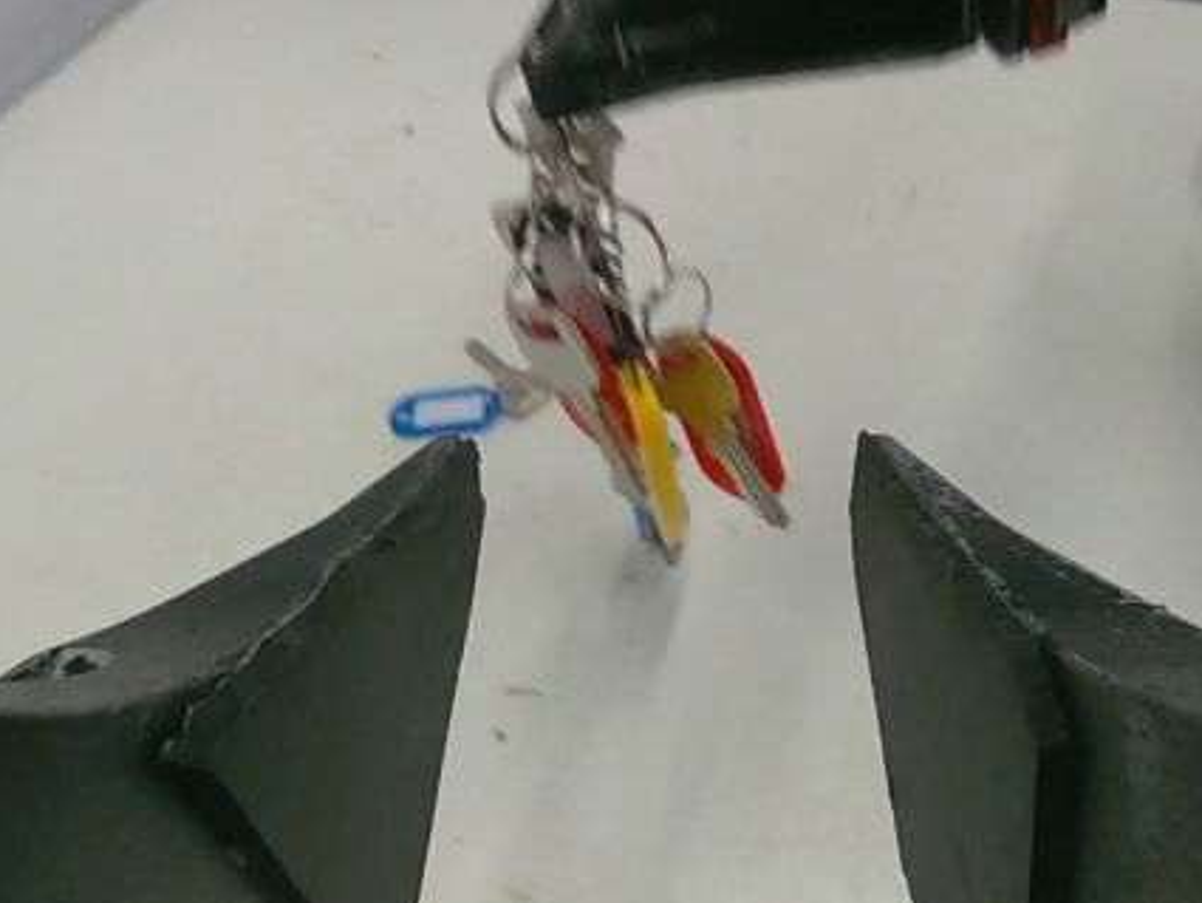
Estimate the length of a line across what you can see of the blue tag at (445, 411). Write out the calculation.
Actual size ~ 4.9 cm
Edges: (388, 415), (501, 408)
Apparent size = sqrt((501 - 388)**2 + (415 - 408)**2) = 113 px
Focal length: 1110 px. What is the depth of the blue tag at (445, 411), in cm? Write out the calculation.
Depth = focal length * actual size / apparent size = 1110 * 4.9 / 113 = 48.1 cm
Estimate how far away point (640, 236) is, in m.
0.532
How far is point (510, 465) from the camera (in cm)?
45.1
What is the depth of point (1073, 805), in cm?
6.8
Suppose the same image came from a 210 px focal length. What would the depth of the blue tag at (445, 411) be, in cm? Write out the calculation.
Depth = focal length * actual size / apparent size = 210 * 4.9 / 113 = 9.1 cm
